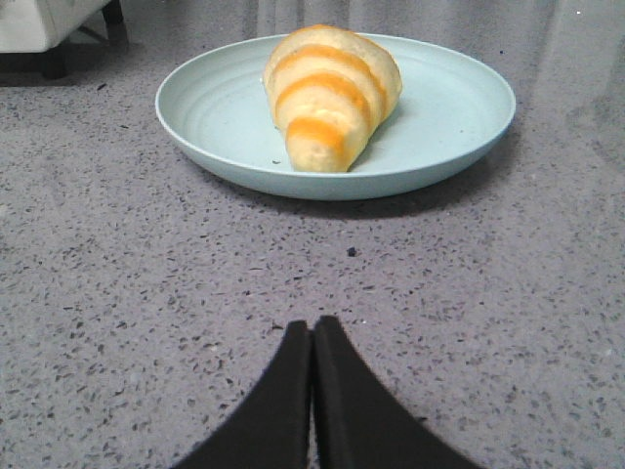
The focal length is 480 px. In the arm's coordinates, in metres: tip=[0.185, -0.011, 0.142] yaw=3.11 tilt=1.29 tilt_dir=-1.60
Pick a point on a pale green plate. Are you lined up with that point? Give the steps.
Pale green plate: pixel (444, 117)
Spot straight below the gripper: (324, 441)
Error right in the image ~ 0.083 m
Error up in the image ~ 0.203 m
Image right, in the arm's axes = (cos(yaw), sin(yaw)) = (cos(3.11), sin(3.11)) = (-1.000, 0.032)
Image up, in the arm's axes = (-sin(yaw), cos(yaw)) = (-0.032, -1.000)
Move = error right * image right + error up * image up = 0.083 * (-1.000, 0.032) + 0.203 * (-0.032, -1.000) = (-0.089, -0.200) m
Goal = tip + move = (0.185, -0.011) + (-0.089, -0.200) = (0.096, -0.211) m
Length of the move = sqrt((-0.089)**2 + (-0.200)**2) = 0.219 m
Lined up (within 0.02 m)? 0.219 >= 0.02, so no
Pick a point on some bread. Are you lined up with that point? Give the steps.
Bread: pixel (327, 93)
Spot straight below the gripper: (324, 441)
Error right in the image ~ 0.009 m
Error up in the image ~ 0.165 m
Image right, in the arm's axes = (cos(yaw), sin(yaw)) = (cos(3.11), sin(3.11)) = (-1.000, 0.032)
Image up, in the arm's axes = (-sin(yaw), cos(yaw)) = (-0.032, -1.000)
Move = error right * image right + error up * image up = 0.009 * (-1.000, 0.032) + 0.165 * (-0.032, -1.000) = (-0.014, -0.165) m
Goal = tip + move = (0.185, -0.011) + (-0.014, -0.165) = (0.171, -0.176) m
Length of the move = sqrt((-0.014)**2 + (-0.165)**2) = 0.166 m
Lined up (within 0.02 m)? 0.166 >= 0.02, so no
